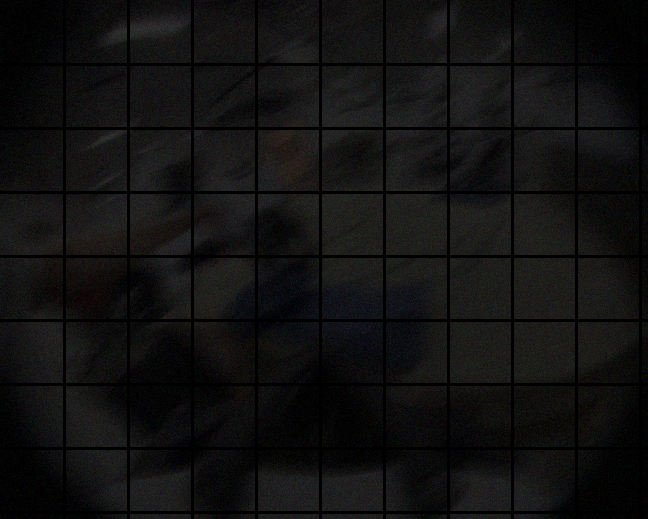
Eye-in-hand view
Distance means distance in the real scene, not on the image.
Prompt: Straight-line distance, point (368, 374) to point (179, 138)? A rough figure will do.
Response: 8.4 meters.

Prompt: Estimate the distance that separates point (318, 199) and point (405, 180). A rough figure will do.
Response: 2.8 meters.

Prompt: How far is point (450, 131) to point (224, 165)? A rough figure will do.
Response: 7.6 meters.

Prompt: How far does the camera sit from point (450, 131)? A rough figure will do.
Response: 2.7 meters.

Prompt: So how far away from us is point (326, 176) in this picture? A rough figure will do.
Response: 5.6 meters.

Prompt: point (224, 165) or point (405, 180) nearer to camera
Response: Point (405, 180).

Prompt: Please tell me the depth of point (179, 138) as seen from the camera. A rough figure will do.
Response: 4.8 meters.

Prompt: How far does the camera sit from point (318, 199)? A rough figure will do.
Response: 1.2 meters.

